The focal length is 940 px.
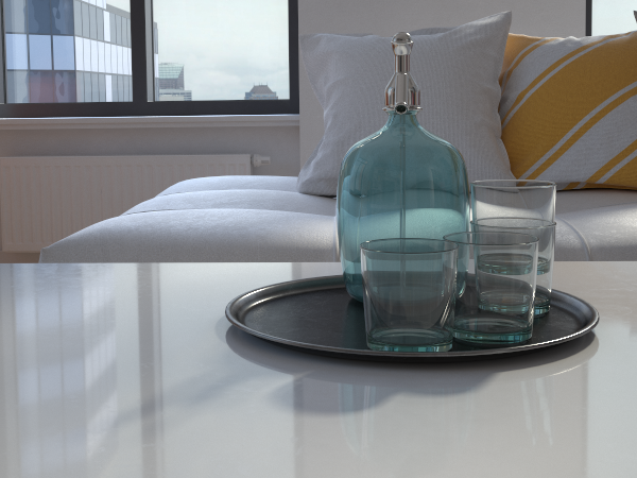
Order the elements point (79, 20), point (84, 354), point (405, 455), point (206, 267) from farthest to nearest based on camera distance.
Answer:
point (79, 20)
point (206, 267)
point (84, 354)
point (405, 455)

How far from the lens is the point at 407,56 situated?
91 centimetres

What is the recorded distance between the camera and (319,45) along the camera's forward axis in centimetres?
240

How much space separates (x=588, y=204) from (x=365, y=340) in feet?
4.32

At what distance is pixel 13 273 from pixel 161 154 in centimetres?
242

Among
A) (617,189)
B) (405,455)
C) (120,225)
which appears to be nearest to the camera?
(405,455)

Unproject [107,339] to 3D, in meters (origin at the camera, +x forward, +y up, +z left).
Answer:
(0.80, -0.08, 0.18)

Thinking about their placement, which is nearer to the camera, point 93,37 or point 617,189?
point 617,189

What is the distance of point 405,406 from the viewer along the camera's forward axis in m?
0.62

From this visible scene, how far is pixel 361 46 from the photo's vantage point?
228 centimetres

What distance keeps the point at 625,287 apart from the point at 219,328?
1.46ft

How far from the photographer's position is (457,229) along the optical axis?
89 centimetres

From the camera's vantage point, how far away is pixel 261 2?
3745 millimetres

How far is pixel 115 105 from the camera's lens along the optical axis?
3.70 metres

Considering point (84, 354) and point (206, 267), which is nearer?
point (84, 354)

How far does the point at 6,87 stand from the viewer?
3.82 metres

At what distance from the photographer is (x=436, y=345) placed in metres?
0.73

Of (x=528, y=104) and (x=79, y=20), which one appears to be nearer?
(x=528, y=104)

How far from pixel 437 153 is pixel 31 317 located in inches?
16.2

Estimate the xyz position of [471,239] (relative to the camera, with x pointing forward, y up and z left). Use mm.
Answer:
(819, 0, -132)

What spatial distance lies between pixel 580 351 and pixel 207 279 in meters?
0.45

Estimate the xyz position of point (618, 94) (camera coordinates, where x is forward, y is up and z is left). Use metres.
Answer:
(2.10, 0.32, -0.67)

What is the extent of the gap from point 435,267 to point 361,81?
1.55 m
